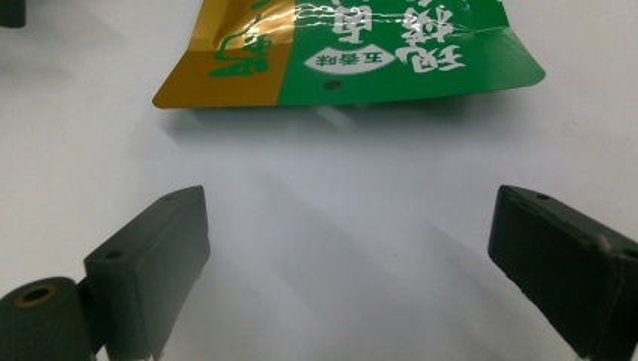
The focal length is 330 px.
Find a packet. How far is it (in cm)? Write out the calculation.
Location: (280, 51)
Edges: (184, 54), (523, 46)
Size in pixels = sqrt((523 - 184)^2 + (54 - 46)^2) = 339 px
Real size: about 16.5 cm
Distance = focal length * real size / size in pixels = 330 * 16.5 / 339 = 16.1 cm
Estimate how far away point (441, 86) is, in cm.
13.6
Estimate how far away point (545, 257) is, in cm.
7.3
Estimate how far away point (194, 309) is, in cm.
11.8
